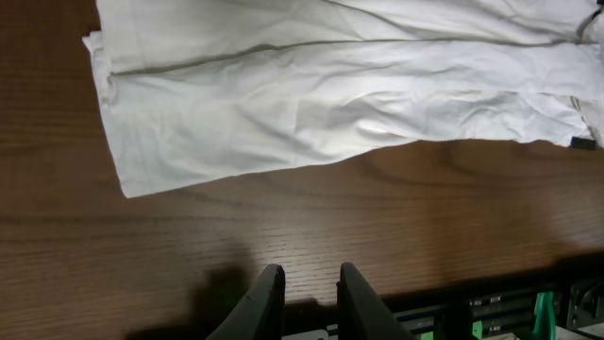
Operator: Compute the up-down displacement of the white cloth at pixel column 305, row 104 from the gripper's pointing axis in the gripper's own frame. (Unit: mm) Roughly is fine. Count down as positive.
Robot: -3
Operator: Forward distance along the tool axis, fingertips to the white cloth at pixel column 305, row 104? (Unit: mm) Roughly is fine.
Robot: 210
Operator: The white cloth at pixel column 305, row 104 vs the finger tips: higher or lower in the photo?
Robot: higher
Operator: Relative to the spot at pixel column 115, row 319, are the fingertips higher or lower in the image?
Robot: higher
